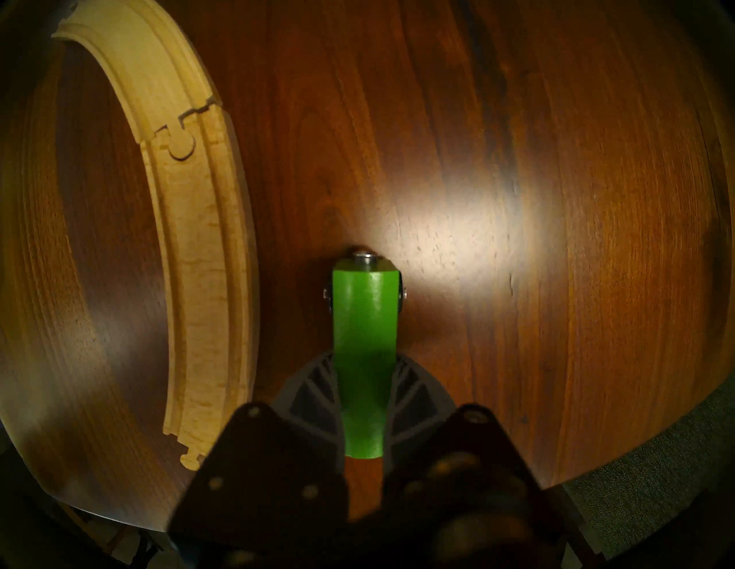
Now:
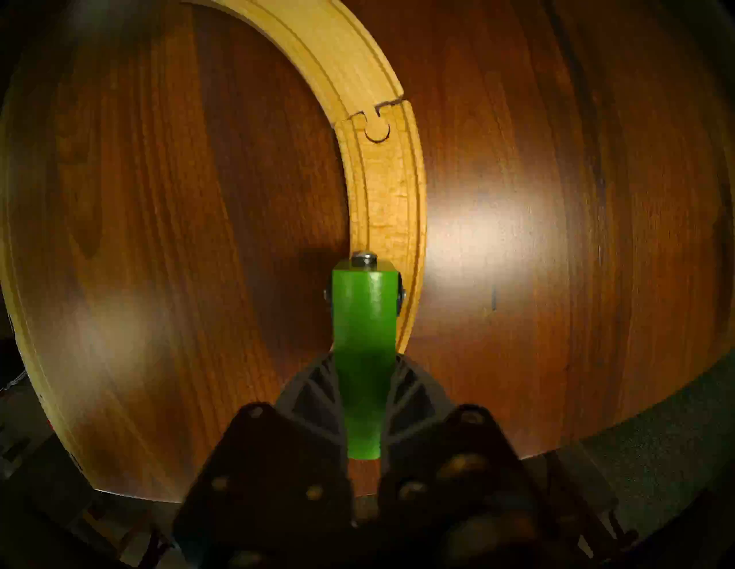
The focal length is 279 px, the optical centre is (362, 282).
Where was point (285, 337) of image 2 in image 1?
[133, 380]
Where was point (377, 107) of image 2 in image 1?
[181, 118]
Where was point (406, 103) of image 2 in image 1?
[213, 108]
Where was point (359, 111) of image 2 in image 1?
[162, 126]
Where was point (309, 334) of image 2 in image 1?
[154, 379]
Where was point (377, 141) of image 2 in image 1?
[181, 159]
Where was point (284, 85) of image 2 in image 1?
[113, 107]
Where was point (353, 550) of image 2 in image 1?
on the gripper
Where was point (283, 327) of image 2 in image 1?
[129, 369]
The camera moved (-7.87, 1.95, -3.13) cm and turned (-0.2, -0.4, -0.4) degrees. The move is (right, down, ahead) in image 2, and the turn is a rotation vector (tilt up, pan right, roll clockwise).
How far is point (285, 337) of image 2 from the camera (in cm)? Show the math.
Match in image 1: (133, 380)
Lens distortion: too large to triangulate
Depth by eye: about 16.7 cm
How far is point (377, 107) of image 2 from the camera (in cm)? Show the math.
Match in image 1: (181, 118)
Lens distortion: too large to triangulate
Depth by eye: about 13.1 cm
